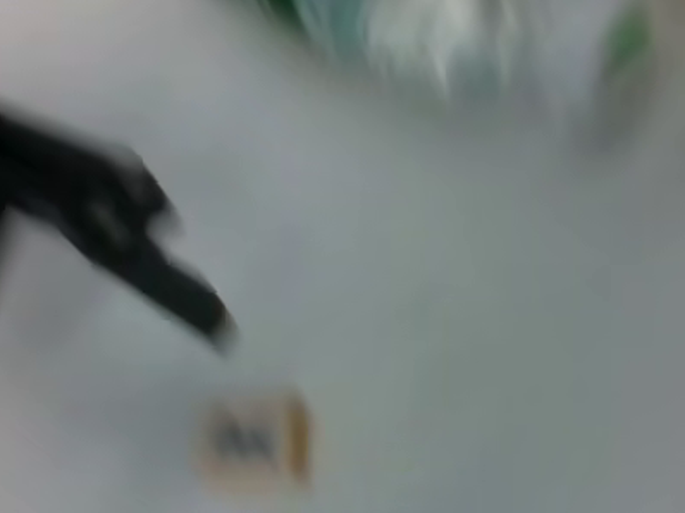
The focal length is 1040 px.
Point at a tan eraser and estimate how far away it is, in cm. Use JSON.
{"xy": [255, 441], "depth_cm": 31.4}
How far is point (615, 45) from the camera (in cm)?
27.8
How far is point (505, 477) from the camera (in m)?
0.284
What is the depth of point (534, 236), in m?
0.302
